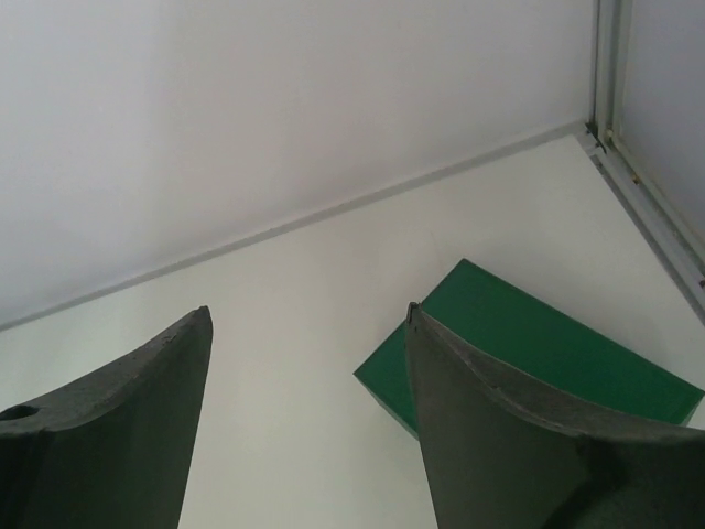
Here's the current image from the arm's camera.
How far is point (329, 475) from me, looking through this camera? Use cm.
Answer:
about 51.5 centimetres
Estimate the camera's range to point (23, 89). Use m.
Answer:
about 0.550 metres
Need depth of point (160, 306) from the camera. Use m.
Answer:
about 0.763 metres
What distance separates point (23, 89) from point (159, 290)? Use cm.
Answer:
about 36.0 centimetres
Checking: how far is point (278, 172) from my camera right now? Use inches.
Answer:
about 27.3 inches
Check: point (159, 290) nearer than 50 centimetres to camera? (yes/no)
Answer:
no
